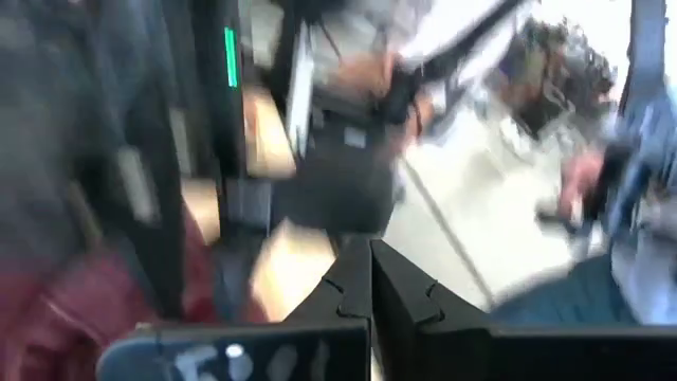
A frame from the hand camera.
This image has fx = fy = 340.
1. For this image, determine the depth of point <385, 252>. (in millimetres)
93 mm.
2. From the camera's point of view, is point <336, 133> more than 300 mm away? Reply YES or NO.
YES.
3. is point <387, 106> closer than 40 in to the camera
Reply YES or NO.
YES.
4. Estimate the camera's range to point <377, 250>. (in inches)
3.8 in.
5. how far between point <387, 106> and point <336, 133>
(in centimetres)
11.5 cm.
